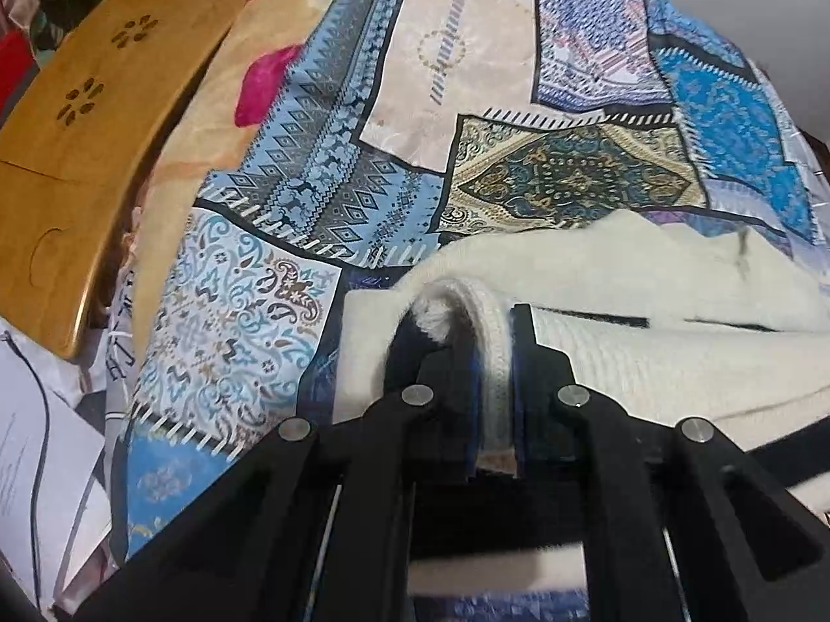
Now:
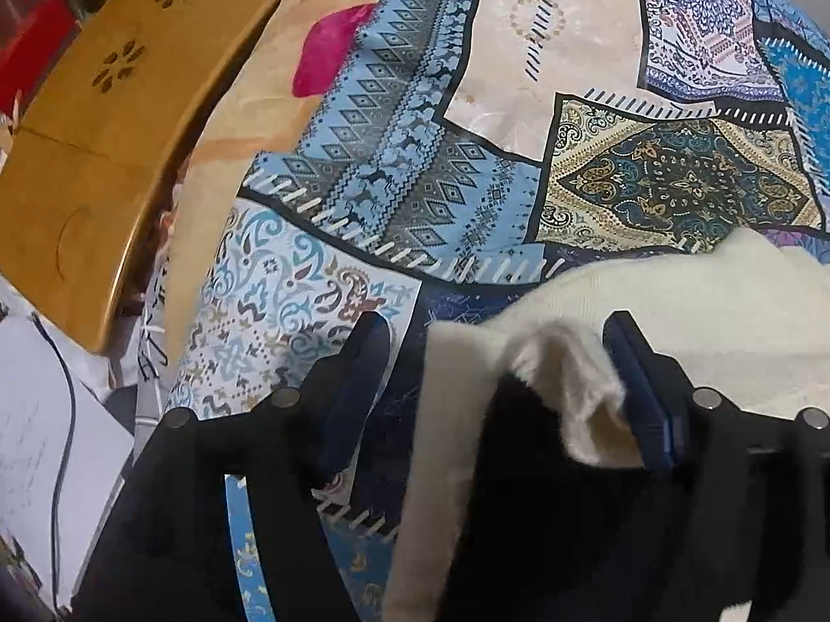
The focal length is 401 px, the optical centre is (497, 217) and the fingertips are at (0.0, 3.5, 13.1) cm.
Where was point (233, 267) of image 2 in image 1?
[191, 260]
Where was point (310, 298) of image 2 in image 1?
[252, 281]
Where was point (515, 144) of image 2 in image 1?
[421, 158]
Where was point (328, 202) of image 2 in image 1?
[265, 208]
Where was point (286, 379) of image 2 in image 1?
[234, 349]
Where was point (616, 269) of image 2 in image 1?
[494, 240]
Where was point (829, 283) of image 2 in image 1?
[708, 249]
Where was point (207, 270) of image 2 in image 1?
[170, 266]
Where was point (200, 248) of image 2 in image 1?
[164, 249]
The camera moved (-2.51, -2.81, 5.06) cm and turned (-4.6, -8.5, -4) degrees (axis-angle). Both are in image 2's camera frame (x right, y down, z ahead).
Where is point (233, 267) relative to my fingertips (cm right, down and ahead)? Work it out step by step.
In image 1: (191, 260)
Lens distortion: large, but it mostly cancels out here
Without the rotation = (191, 260) rotated by (4.6, 8.5, 4) degrees = (276, 208)
Shift in y = 208 - 267 = -59 px
Pixels from centre = 208 - 217 = -9 px
Depth = (focal length * move down - pixels from centre * move ahead) / shift = (401 * (-2.81) - (-9) * 5.06) / (-59) = (-1126.81 - (-45.54)) / (-59) = -1081.27 / (-59) = 18.3 cm
Right of the camera ~ -14.4 cm
Down from the camera ~ 2.7 cm
From the fingertips = (right, down, depth) - fingertips = (-14.4, 2.7, 18.3) - (0.0, 3.5, 13.1) = (-14.4, -0.8, 5.2) cm
Is that point where the fingertips would close? no
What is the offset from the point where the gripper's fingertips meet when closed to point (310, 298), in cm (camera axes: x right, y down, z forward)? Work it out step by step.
In image 1: (252, 281)
Lens distortion: large, but it mostly cancels out here
Without the rotation = (252, 281) rotated by (4.6, 8.5, 4) degrees = (326, 231)
Shift in y = 231 - 298 = -67 px
Pixels from centre = 231 - 217 = 14 px
Depth = (focal length * move down - pixels from centre * move ahead) / shift = (401 * (-2.81) - 14 * 5.06) / (-67) = (-1126.81 - 70.84) / (-67) = -1197.65 / (-67) = 17.9 cm
Right of the camera ~ -9.2 cm
Down from the camera ~ 4.0 cm
From the fingertips = (right, down, depth) - fingertips = (-9.2, 4.0, 17.9) - (0.0, 3.5, 13.1) = (-9.2, 0.5, 4.8) cm
Is that point where the fingertips would close? no
